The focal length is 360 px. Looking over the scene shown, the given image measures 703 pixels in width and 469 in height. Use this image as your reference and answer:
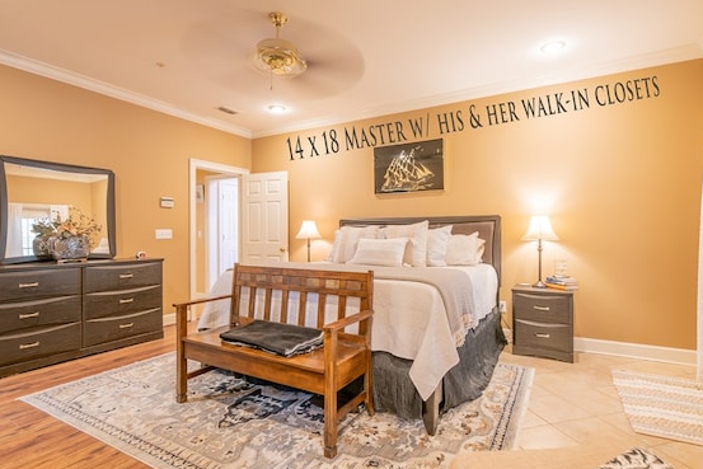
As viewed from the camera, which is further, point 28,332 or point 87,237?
point 87,237

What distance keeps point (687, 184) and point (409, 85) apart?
273cm

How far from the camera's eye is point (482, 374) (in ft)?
8.96

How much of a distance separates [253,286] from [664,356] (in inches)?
143

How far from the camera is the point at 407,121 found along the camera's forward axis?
4.45 metres

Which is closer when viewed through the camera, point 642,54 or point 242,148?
point 642,54

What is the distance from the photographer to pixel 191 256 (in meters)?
4.89

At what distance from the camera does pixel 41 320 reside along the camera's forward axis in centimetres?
317

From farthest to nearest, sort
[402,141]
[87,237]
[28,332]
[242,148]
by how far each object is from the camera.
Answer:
[242,148] → [402,141] → [87,237] → [28,332]

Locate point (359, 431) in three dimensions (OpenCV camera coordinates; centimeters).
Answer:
(5, 115, 208)

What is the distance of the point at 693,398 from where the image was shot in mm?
2379

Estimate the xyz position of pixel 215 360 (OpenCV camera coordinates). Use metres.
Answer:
(-0.86, 0.80, 2.31)

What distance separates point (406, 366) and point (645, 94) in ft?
10.9

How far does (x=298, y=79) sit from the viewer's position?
12.3ft

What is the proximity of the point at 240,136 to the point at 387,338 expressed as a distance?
4498mm

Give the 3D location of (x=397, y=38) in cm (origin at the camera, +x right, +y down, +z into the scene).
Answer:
(39, -163, 298)

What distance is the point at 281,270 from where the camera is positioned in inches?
102

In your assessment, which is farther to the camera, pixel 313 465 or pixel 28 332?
pixel 28 332

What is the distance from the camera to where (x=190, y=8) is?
2.62 metres

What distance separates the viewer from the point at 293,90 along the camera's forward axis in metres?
4.06

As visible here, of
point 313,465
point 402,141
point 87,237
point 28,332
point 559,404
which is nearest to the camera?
point 313,465

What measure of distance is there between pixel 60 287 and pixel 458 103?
173 inches

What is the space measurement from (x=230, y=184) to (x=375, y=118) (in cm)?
330
